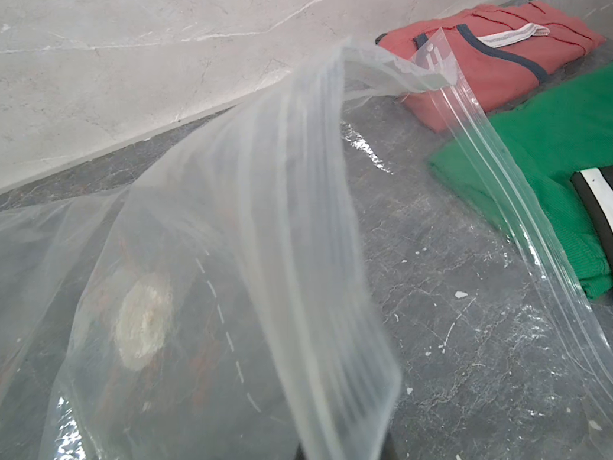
1. Is the separation between pixel (57, 31) and the camera under 62 cm?
yes
2. what is distance of the zip-seal strip at pixel (546, 271) to the camera
roughly 30.2 cm
3. Pixel (594, 23) vs pixel (485, 227): how much deeper into the scene is the first?
roughly 20.1 cm
